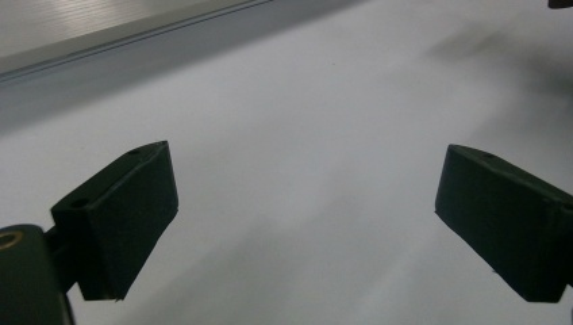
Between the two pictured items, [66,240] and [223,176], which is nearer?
[66,240]

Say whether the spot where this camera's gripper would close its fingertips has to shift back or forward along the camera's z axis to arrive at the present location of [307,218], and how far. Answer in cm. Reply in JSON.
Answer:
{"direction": "forward", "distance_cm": 3.5}

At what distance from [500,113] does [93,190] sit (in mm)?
255

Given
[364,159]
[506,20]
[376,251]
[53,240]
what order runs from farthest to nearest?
[506,20] > [364,159] > [376,251] > [53,240]

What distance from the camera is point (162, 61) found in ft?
0.666

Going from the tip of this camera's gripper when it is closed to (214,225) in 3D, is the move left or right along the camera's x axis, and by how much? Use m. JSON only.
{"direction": "left", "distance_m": 0.044}

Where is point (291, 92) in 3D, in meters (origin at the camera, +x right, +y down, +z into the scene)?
(0.003, -0.048, 0.200)

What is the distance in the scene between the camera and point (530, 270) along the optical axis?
0.067 meters

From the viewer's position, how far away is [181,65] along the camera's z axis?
203mm

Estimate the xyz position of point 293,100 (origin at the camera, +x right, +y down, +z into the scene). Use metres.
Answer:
(0.005, -0.041, 0.196)

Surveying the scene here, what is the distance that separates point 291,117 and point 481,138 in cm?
13.0

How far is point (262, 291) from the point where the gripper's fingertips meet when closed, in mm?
58

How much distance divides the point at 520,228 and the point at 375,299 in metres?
0.076

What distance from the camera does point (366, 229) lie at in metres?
0.147

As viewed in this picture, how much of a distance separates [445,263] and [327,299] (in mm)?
62

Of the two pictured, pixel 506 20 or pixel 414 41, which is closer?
pixel 414 41

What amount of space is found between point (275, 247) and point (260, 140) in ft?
0.212

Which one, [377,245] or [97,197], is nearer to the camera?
[97,197]

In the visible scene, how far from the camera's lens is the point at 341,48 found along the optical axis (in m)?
0.239

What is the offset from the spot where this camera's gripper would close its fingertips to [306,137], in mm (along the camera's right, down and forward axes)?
(2, -17, 67)

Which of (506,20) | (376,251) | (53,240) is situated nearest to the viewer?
(53,240)

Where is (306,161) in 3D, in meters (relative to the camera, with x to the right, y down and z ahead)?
(0.011, -0.001, 0.167)

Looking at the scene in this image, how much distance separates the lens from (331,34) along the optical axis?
249mm

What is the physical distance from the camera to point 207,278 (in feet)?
0.409

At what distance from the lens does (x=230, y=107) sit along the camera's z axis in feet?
0.608

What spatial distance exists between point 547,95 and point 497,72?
0.134 feet

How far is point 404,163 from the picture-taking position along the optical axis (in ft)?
0.576
